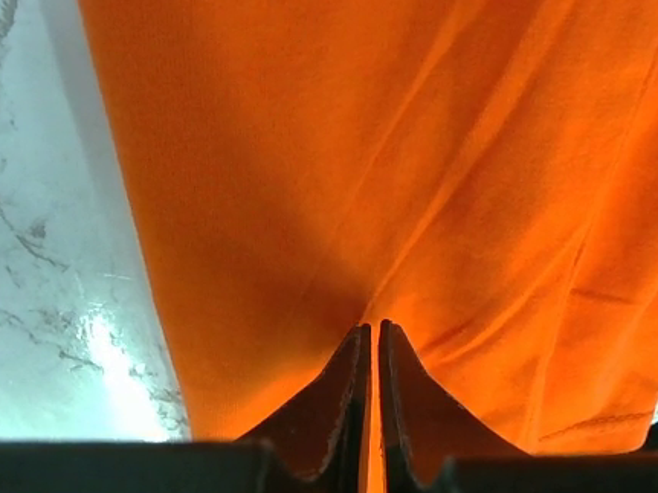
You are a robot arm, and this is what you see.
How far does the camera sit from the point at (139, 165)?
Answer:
The depth is 4in.
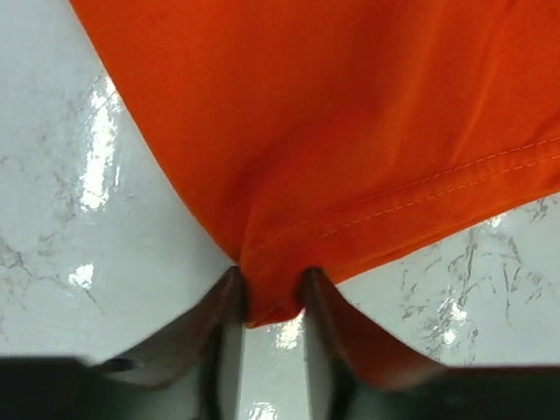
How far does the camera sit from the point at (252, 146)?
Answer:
The depth is 6in.
